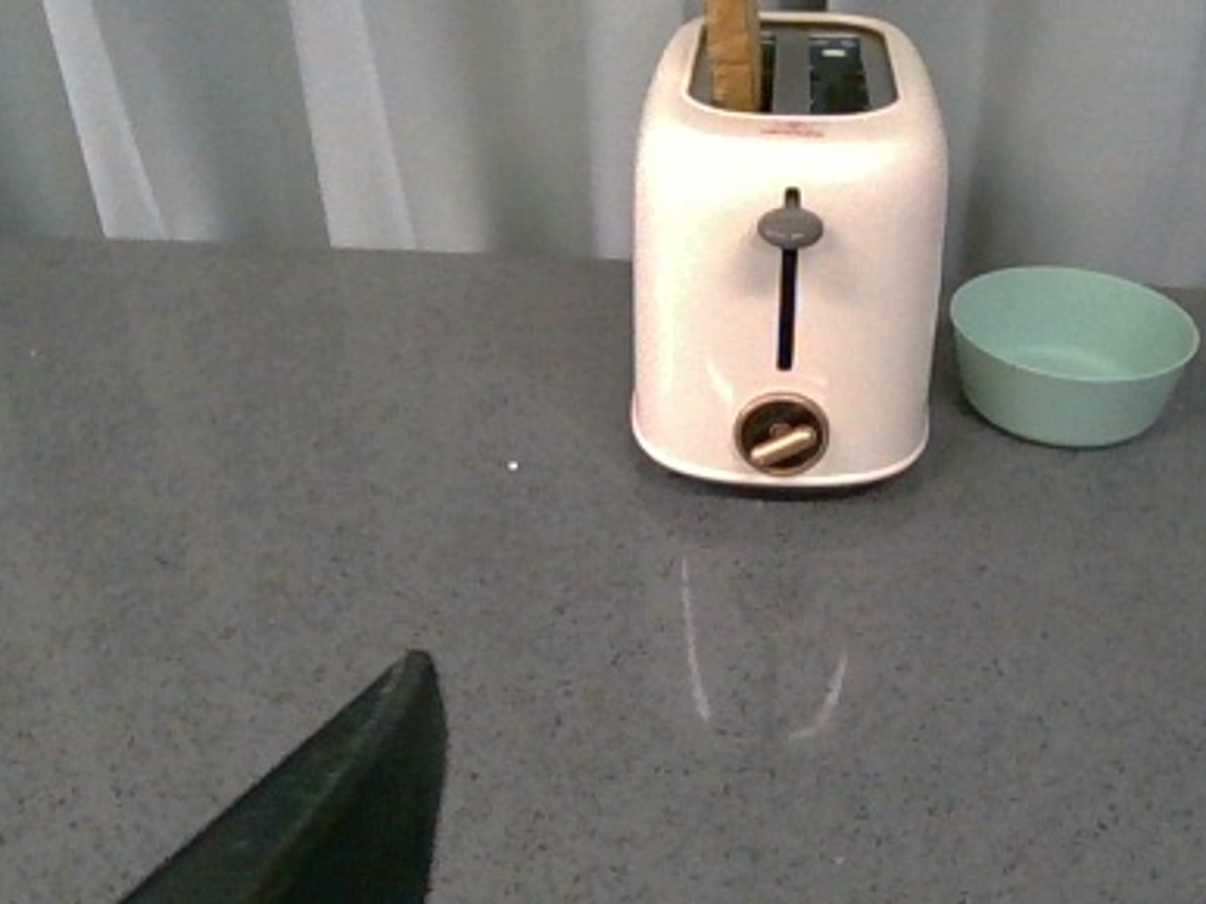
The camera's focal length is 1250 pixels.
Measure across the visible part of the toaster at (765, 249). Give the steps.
True size ≈ 12.3 cm
Opposite edges: (633, 244), (938, 256)
Apparent size = √((938 − 633)² + (256 − 244)²) = 305 px
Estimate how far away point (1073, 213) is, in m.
0.738
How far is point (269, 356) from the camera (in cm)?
66.2
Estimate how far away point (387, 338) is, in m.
0.682
